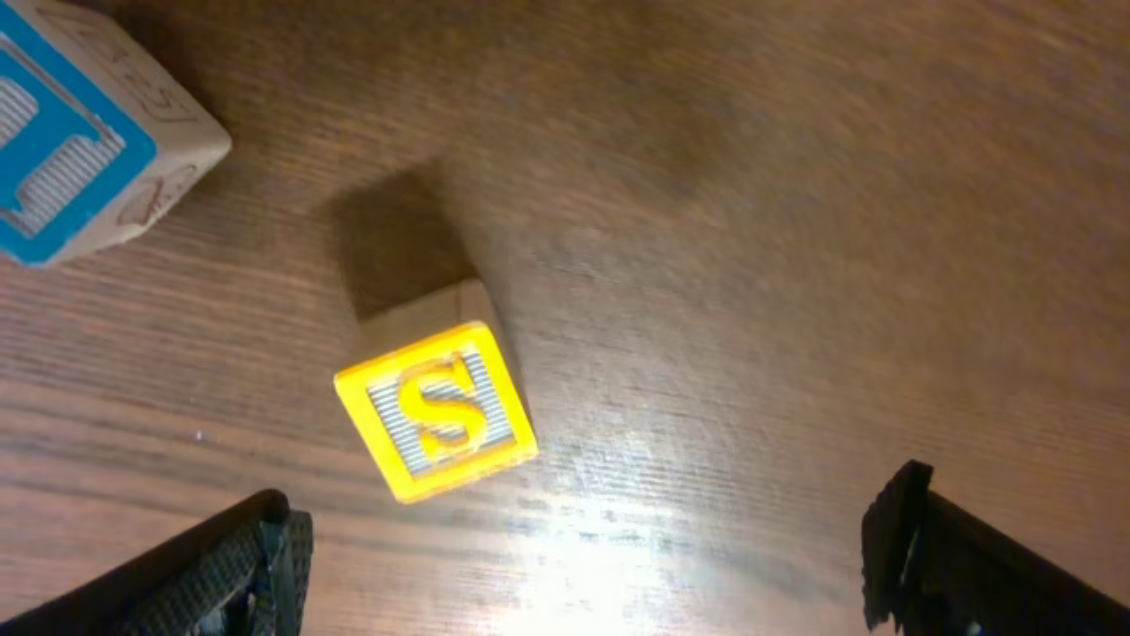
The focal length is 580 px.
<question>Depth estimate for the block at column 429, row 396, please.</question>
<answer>11.3 cm</answer>
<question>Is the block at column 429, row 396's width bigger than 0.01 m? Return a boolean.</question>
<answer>True</answer>
